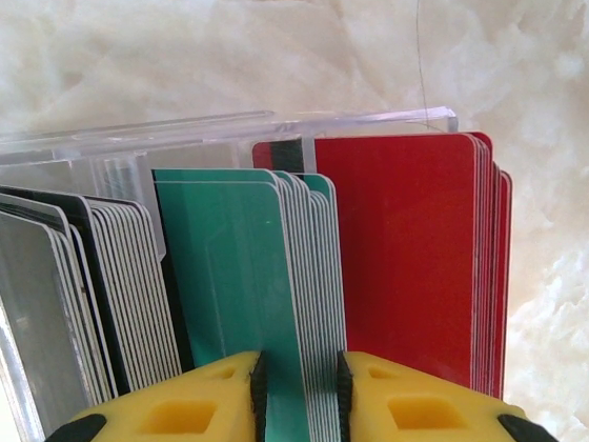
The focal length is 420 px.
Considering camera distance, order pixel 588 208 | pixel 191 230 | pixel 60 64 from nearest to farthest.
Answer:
pixel 191 230 → pixel 60 64 → pixel 588 208

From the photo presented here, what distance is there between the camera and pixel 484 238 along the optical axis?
89 mm

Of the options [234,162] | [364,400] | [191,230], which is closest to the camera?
[364,400]

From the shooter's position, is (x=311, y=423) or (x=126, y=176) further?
(x=126, y=176)

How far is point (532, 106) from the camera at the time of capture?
18.3cm

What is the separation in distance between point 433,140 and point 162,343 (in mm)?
72

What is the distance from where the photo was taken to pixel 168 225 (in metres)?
0.10

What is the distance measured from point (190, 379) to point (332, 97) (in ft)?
0.35

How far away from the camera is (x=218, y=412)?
0.07 meters

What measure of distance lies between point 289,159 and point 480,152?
49mm

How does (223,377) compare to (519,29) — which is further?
(519,29)

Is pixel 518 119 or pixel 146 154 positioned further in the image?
pixel 518 119

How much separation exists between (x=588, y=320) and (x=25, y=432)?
10.88 inches

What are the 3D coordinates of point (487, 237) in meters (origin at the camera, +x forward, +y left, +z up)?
(0.090, -0.042, -0.004)

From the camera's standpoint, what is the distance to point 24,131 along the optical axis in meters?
0.12

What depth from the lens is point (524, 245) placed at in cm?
20.1

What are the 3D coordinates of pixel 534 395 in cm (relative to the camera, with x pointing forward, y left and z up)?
(23.2, -13.7, -9.9)

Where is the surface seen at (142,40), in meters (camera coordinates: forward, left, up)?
(0.121, 0.045, 0.053)

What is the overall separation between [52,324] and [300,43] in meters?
0.11

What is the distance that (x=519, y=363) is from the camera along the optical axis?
220mm

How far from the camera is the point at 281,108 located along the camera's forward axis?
0.14 m

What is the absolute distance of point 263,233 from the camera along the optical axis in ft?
0.26

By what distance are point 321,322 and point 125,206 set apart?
0.04 meters
